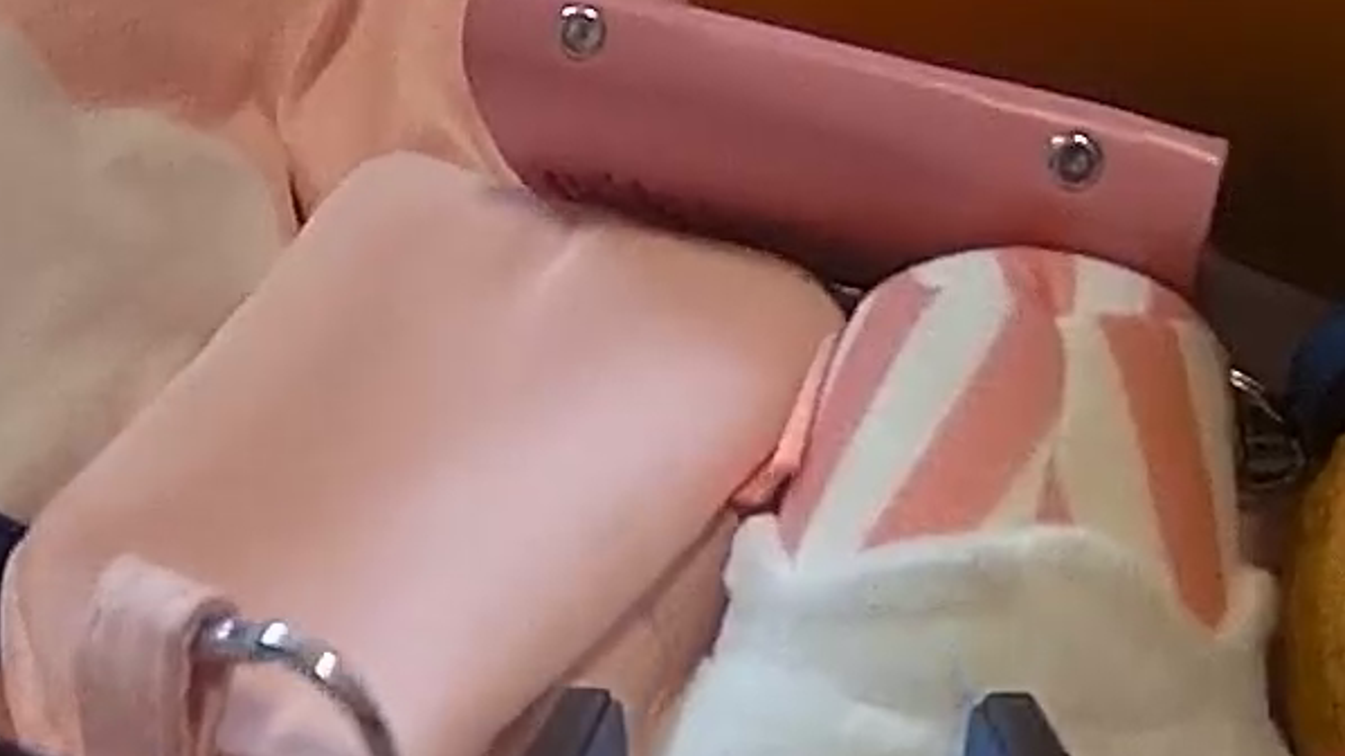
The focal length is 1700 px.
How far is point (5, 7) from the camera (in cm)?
25.2
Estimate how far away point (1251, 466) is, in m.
0.219
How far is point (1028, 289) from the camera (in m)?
0.194
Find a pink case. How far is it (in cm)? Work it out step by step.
Location: (858, 163)
Edge pixels: (466, 72), (1203, 249)
Size in pixels = √((1203 − 466)² + (249 − 72)²) = 758 px
True size ≈ 10.2 cm
Depth = focal length × true size ÷ size in pixels = 1700 × 10.2 ÷ 758 = 22.9 cm
